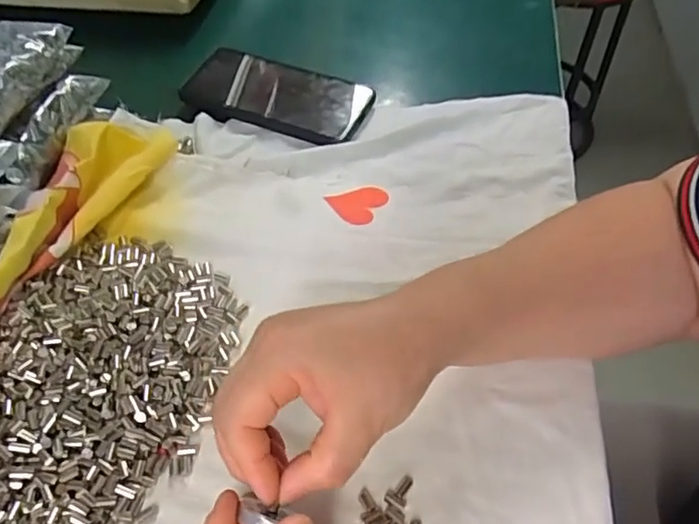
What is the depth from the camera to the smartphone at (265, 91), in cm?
49.3
